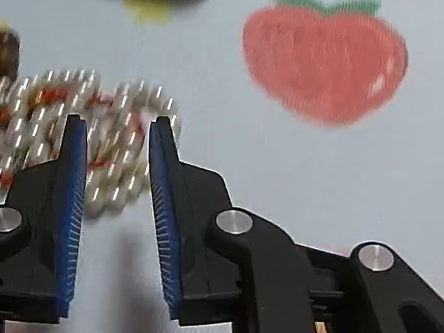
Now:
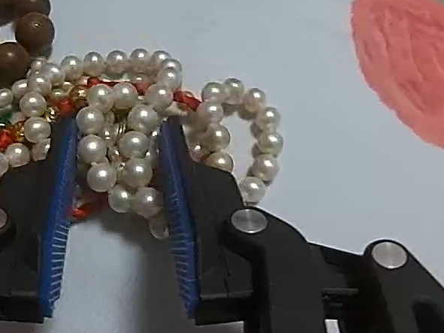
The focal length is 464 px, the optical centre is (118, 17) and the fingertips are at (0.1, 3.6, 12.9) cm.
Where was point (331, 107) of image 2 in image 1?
[225, 104]
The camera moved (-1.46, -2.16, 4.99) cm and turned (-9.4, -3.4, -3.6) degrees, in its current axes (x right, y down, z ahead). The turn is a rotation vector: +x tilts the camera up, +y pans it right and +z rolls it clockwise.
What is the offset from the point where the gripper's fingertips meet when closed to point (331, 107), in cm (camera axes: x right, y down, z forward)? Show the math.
Same point in image 1: (225, 104)
Lens distortion: too large to triangulate
Estimated depth ≈ 13.6 cm
Right of the camera ≈ 6.9 cm
Down from the camera ≈ 2.9 cm
From the fingertips = (right, down, depth) − fingertips = (6.9, 2.9, 13.6) − (0.1, 3.6, 12.9) = (6.8, -0.7, 0.7) cm
If I closed now, would that point be between the fingertips? no
